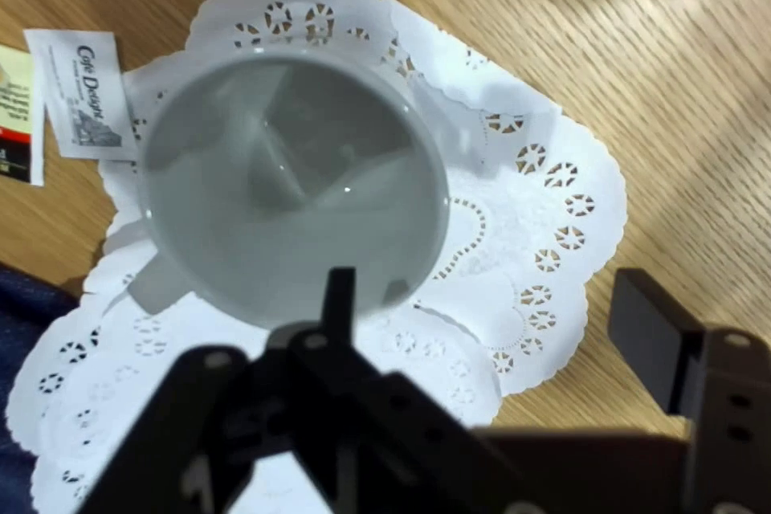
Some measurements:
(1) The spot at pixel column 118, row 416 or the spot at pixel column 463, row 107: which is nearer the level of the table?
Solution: the spot at pixel column 463, row 107
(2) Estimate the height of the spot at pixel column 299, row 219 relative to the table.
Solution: around 0.041 metres
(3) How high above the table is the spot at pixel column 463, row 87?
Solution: around 0.000 metres
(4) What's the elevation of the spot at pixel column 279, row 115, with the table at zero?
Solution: around 0.034 metres
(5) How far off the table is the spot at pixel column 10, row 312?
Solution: around 0.021 metres
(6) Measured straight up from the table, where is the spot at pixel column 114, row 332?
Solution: around 0.022 metres
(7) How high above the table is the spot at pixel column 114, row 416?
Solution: around 0.028 metres
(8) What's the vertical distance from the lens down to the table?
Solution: around 0.244 metres
